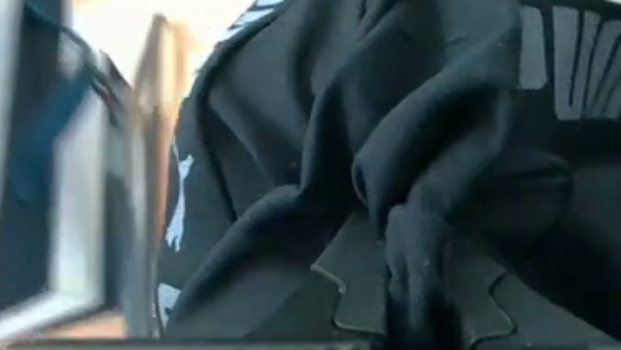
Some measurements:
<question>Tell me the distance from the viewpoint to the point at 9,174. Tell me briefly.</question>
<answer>Roughly 0.291 meters.</answer>
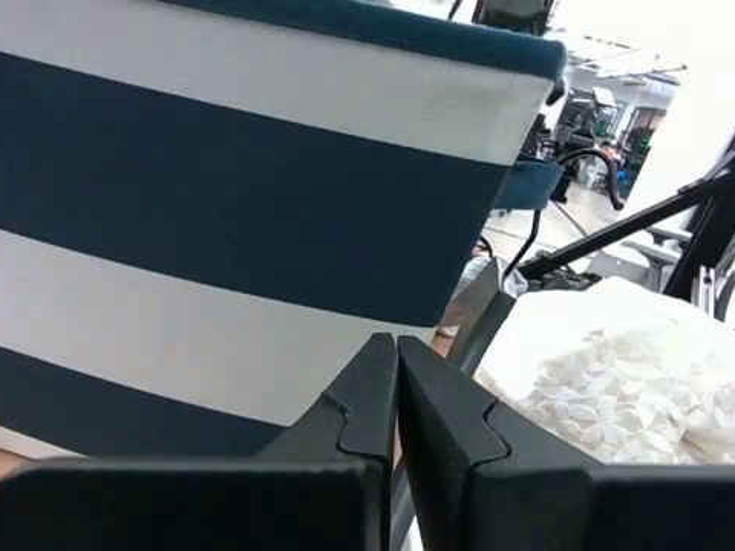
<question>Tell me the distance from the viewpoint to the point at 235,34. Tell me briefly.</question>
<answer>Roughly 0.146 meters.</answer>
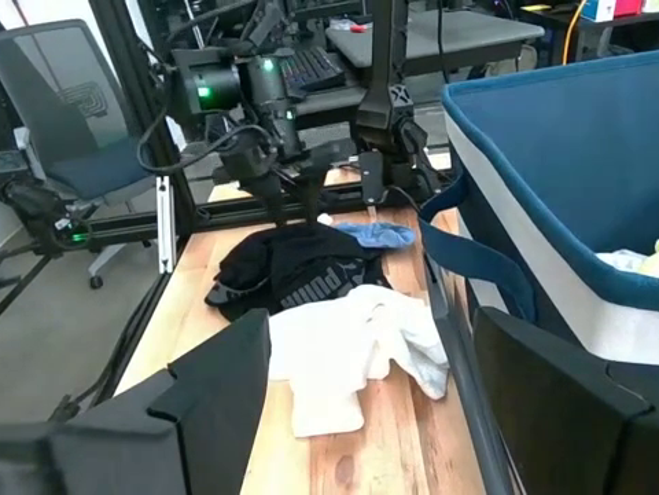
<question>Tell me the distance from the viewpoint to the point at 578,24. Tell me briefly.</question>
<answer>Roughly 2.289 meters.</answer>
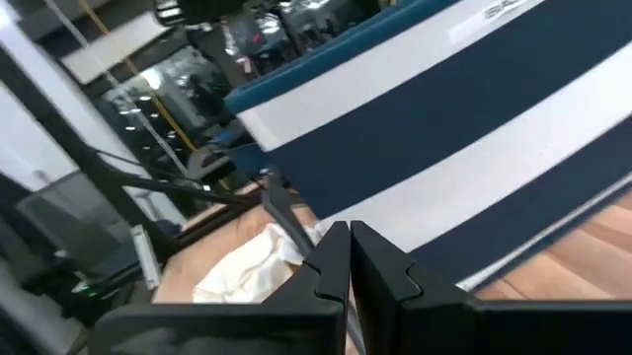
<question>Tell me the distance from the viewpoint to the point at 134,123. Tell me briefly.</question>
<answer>Roughly 3.518 meters.</answer>
